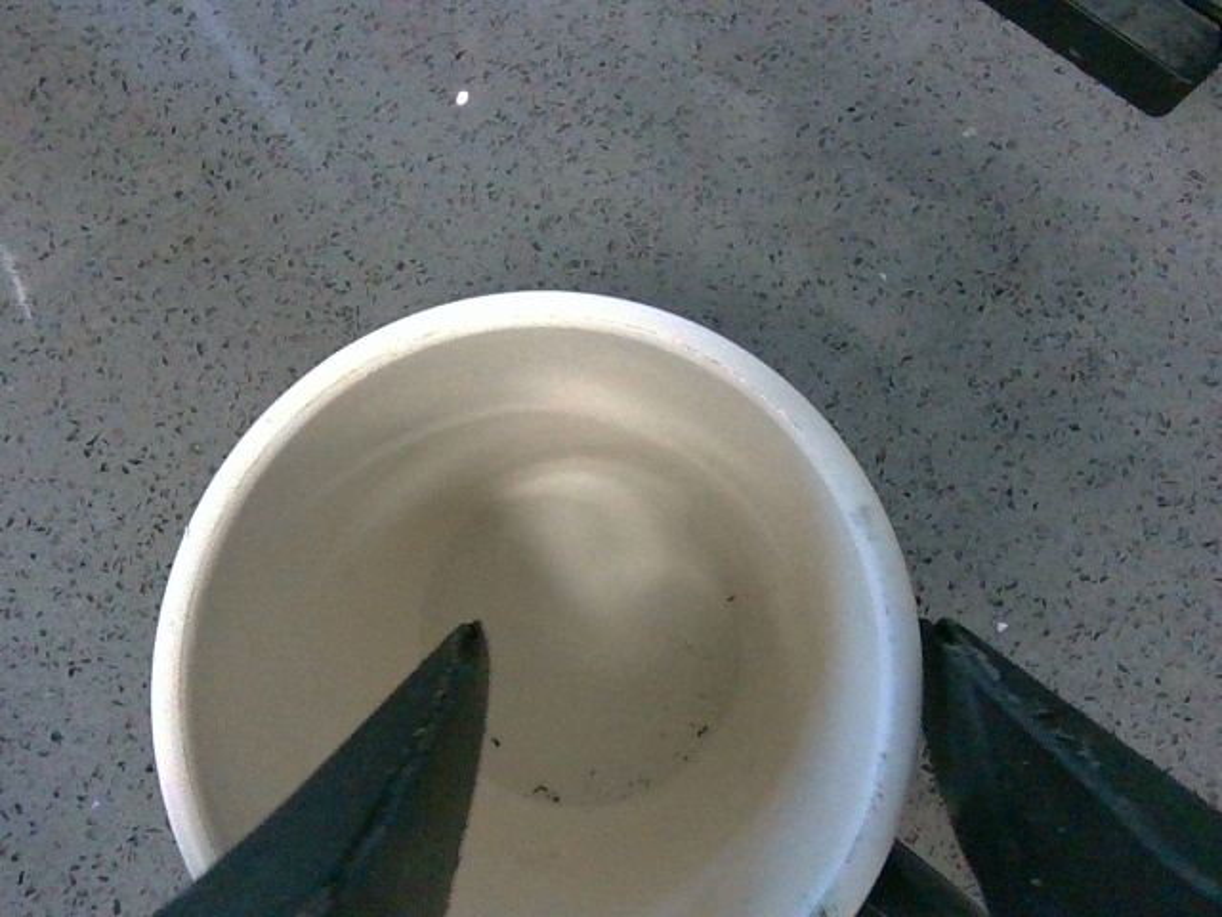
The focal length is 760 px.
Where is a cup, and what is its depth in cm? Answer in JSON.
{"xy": [573, 478], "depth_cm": 16.5}
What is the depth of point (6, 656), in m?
0.180
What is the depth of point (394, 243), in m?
0.197
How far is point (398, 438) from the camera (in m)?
0.119
